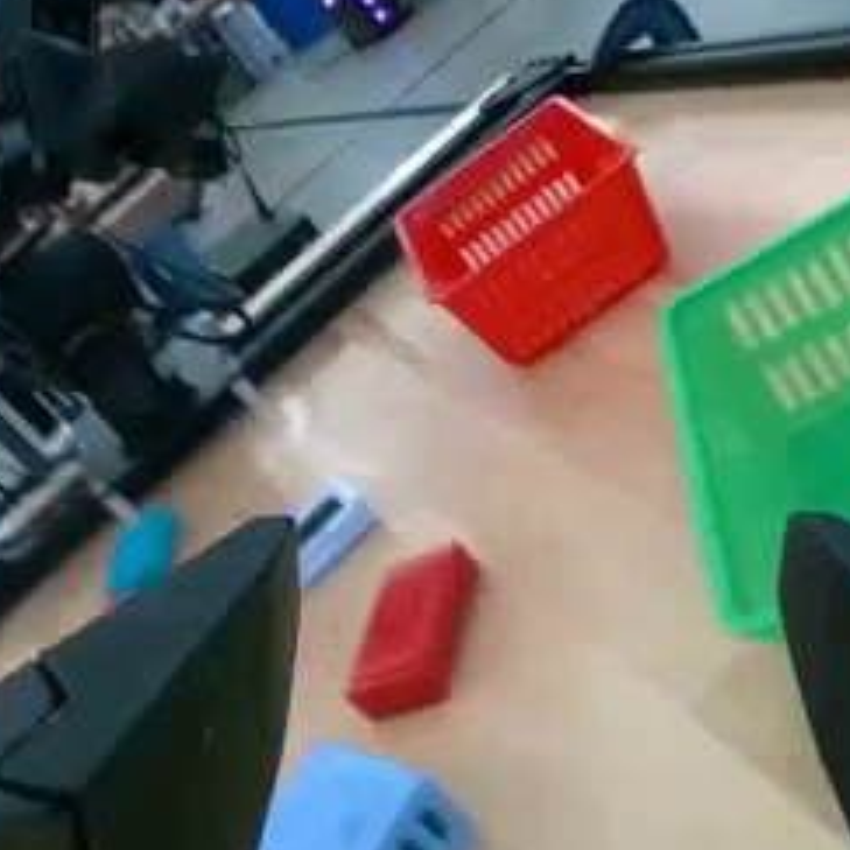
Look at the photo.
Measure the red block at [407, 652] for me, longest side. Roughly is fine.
6 cm
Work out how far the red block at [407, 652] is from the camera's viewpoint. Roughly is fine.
38 cm
